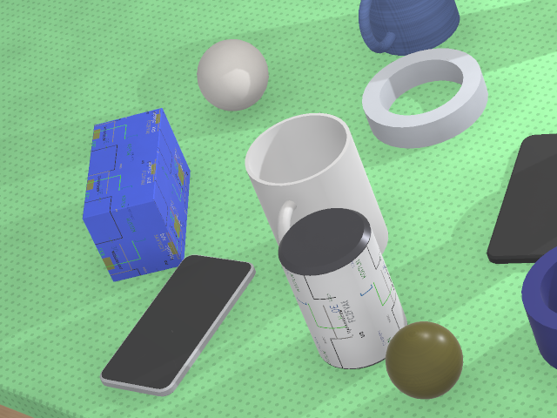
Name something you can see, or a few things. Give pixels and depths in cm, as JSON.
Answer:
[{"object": "ball", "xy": [232, 75], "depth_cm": 200.8}]

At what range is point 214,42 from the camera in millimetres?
2153

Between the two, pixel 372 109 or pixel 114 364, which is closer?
pixel 114 364

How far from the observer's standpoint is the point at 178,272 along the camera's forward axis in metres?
1.888

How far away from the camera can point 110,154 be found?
1.930 m

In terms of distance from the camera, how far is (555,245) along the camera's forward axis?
1763 mm

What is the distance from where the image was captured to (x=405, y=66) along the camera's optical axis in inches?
77.99

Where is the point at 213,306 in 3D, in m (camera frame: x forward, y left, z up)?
(1.840, 0.053, -0.080)

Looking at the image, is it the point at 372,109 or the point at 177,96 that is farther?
the point at 177,96

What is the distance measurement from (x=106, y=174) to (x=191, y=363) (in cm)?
20.4

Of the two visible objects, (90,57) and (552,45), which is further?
(90,57)

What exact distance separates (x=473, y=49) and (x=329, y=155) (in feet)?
0.764

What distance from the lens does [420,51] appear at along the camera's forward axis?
1991 millimetres

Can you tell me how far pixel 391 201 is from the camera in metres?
1.883

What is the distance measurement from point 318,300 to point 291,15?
52.1 centimetres

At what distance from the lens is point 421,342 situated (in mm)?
1654

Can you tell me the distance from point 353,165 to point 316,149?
0.228 feet

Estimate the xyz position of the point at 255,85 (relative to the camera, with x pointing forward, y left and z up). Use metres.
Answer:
(2.018, 0.021, 0.111)
